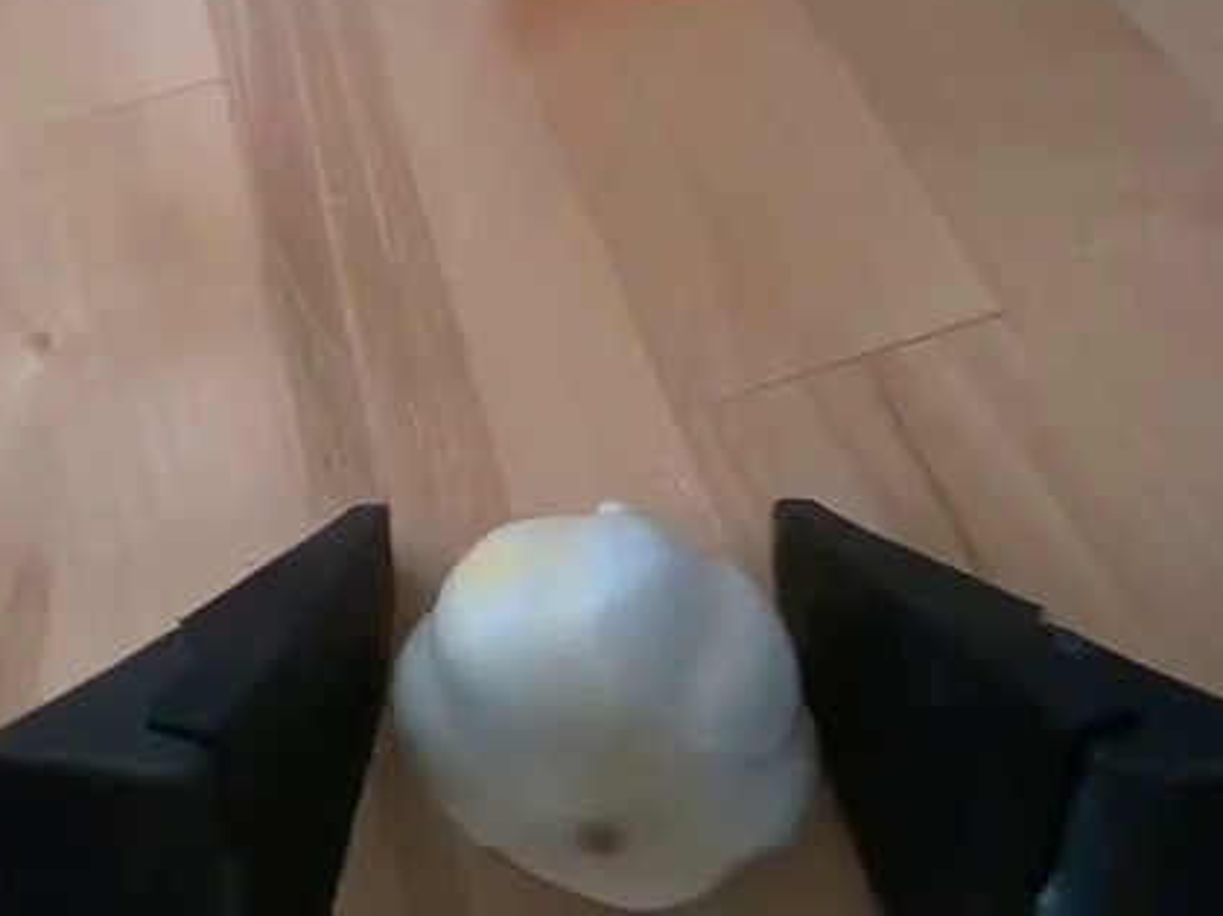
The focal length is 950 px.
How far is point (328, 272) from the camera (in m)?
0.134
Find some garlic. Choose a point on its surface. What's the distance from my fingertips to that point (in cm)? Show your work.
Where the fingertips would meet: at (582, 565), depth ≈ 11.0 cm
Garlic: at (599, 713), depth ≈ 8.3 cm
Forward = object depth - fingertip depth = 8.3 - 11.0 = -2.7 cm
Right of the fingertips ≈ -0.1 cm
Down from the fingertips ≈ 0.9 cm
Straight-line distance = √(forward² + right² + down²) = √((-2.7)² + (-0.1)² + 0.9²) = 2.8 cm
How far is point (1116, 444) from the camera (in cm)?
11.4
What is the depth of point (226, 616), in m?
0.077
